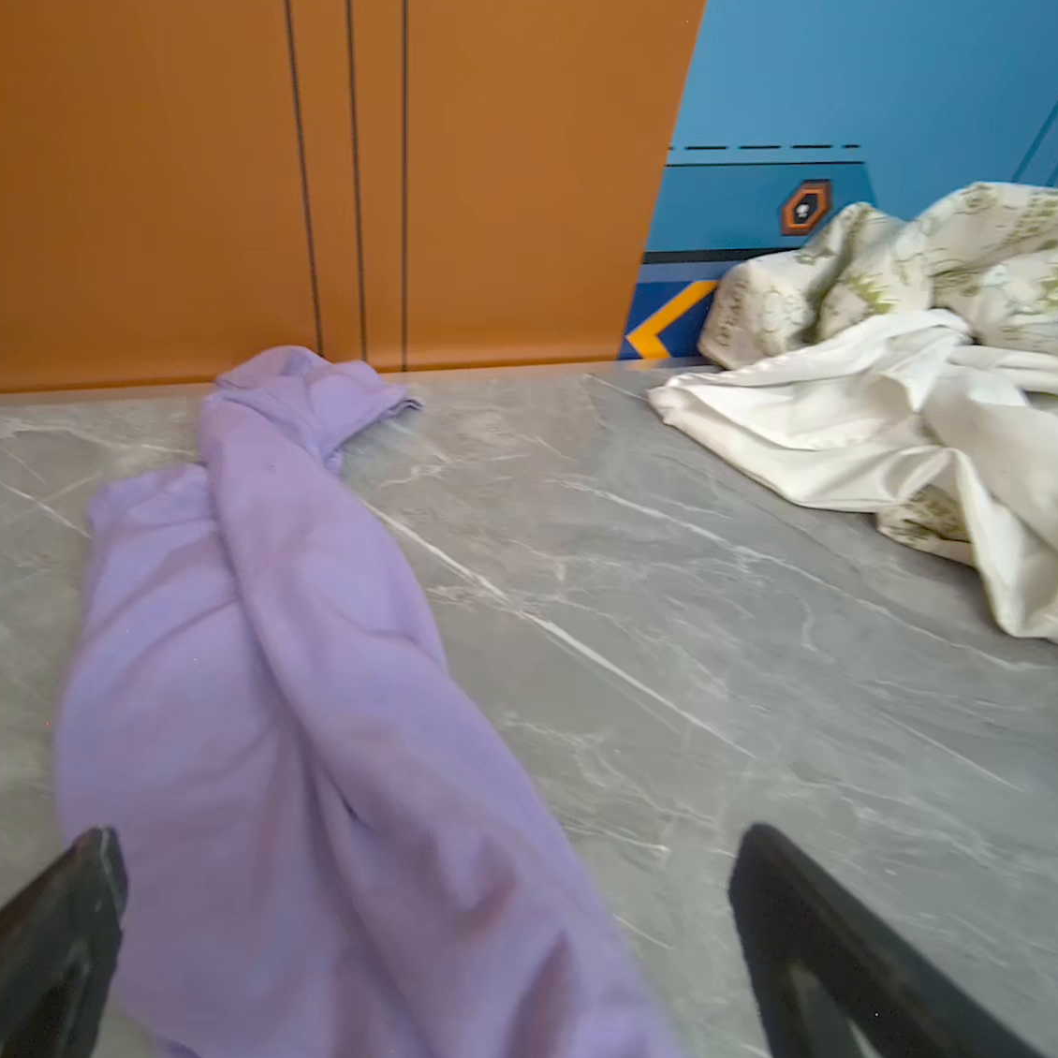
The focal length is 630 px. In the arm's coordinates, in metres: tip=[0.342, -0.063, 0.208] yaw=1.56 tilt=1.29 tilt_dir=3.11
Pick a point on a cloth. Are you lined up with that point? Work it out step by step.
Cloth: at (372, 922)
Where the gripper would land if lowered vertically: below the image
Error right in the image ~ -0.014 m
Error up in the image ~ 0.039 m
Image right, in the arm's axes = (cos(yaw), sin(yaw)) = (cos(1.56), sin(1.56)) = (0.011, 1.000)
Image up, in the arm's axes = (-sin(yaw), cos(yaw)) = (-1.000, 0.011)
Move = error right * image right + error up * image up = -0.014 * (0.011, 1.000) + 0.039 * (-1.000, 0.011) = (-0.039, -0.014) m
Goal = tip + move = (0.342, -0.063) + (-0.039, -0.014) = (0.303, -0.077) m
Distance to move = sqrt((-0.039)**2 + (-0.014)**2) = 0.041 m
Lined up (within 0.02 m)? 0.041 >= 0.02, so no
